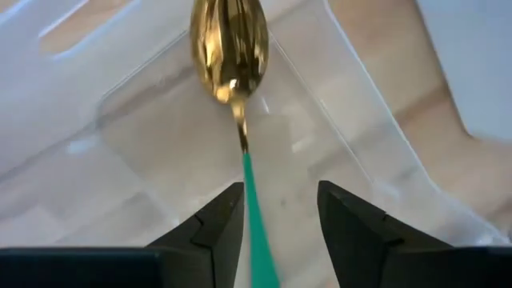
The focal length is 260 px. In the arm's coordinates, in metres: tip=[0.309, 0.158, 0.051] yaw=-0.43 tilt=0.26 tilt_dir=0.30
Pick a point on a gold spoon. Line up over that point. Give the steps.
Gold spoon: at (228, 23)
Where the gripper would land: (255, 159)
Offset right in the image ≈ -0.019 m
Offset up in the image ≈ 0.074 m
Image right, in the arm's axes = (cos(yaw), sin(yaw)) = (cos(-0.43), sin(-0.43)) = (0.909, -0.417)
Image up, in the arm's axes = (-sin(yaw), cos(yaw)) = (0.417, 0.909)
Move = offset right * image right + offset up * image up = -0.019 * (0.909, -0.417) + 0.074 * (0.417, 0.909) = (0.014, 0.075) m
Target = tip + move = (0.309, 0.158) + (0.014, 0.075) = (0.323, 0.233) m
Length of the move = sqrt(0.014^2 + 0.075^2) = 0.076 m
Lined up before moving (within 0.02 m)? 0.076 >= 0.02, so no
